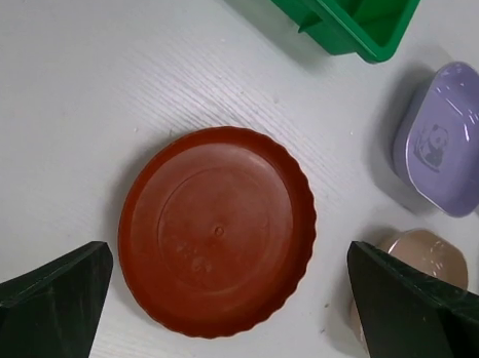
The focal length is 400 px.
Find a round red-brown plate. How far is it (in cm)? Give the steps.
Location: (216, 235)
Edges: (180, 332), (252, 131)
Apparent span = sqrt((252 - 180)^2 + (332 - 131)^2) = 214 px
Actual span: about 17.3 cm
Depth = focal length * actual span / apparent span = 400 * 17.3 / 214 = 32.3 cm
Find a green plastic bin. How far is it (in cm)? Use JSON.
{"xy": [354, 2], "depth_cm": 36.8}
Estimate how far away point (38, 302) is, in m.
0.098
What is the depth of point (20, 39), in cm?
25.8
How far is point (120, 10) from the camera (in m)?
0.283
